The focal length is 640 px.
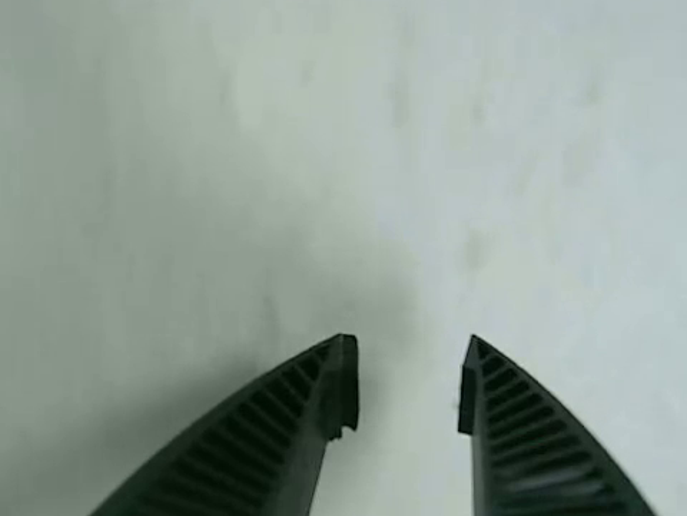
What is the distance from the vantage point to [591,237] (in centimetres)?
14.9

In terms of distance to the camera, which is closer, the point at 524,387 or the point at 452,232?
the point at 524,387

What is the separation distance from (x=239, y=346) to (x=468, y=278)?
2.08 inches

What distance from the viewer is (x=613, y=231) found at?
15.0 centimetres

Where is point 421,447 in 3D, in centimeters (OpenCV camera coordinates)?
(1.7, 4.2, 14.0)

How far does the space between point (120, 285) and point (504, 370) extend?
0.265 feet

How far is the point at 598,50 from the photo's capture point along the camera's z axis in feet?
0.51

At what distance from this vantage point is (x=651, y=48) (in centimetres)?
15.7

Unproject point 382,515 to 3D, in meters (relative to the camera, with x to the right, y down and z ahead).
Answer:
(0.008, 0.055, 0.137)

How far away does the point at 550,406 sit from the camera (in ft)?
0.34

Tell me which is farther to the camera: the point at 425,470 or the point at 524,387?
the point at 425,470

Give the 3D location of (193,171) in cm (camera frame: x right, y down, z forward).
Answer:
(-3.2, -1.9, 14.4)

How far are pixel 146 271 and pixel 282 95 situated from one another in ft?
0.16

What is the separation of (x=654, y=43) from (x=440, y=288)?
0.08 m

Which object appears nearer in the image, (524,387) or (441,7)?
(524,387)

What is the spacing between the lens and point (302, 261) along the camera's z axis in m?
0.14

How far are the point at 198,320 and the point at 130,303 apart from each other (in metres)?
0.01

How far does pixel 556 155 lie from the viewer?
0.496ft

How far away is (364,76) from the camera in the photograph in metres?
0.15

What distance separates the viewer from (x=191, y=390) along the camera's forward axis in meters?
0.14

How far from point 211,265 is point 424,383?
5.3 centimetres
